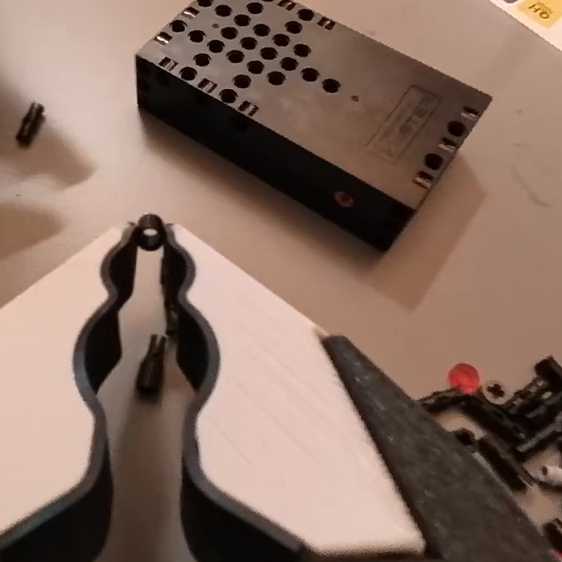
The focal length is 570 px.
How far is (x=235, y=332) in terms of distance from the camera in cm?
9.8

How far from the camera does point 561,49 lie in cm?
25.9

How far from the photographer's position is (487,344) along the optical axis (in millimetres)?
190

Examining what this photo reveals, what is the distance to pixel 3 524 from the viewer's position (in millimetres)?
60

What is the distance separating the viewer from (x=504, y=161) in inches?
8.89

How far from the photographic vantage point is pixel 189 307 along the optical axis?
0.335ft
